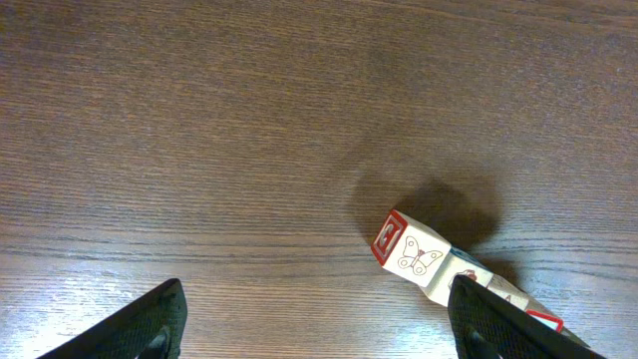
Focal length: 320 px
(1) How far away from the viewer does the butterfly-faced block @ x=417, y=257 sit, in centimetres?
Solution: 18.3
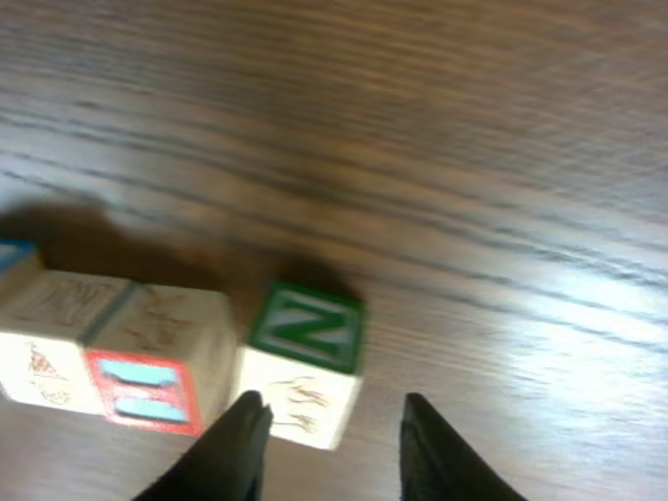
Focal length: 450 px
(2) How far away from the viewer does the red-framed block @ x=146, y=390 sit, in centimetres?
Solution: 12.0
